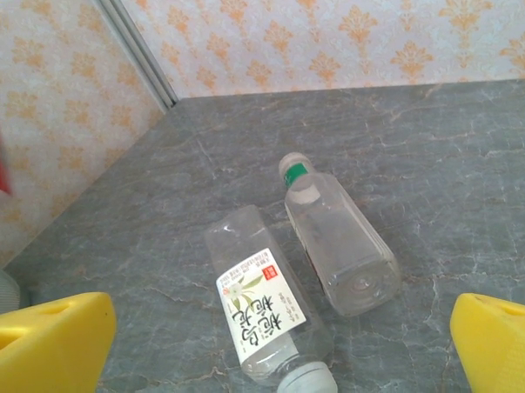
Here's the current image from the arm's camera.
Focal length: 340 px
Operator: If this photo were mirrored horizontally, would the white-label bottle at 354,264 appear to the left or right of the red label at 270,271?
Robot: left
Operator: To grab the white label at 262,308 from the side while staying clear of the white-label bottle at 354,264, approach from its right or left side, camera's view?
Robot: left
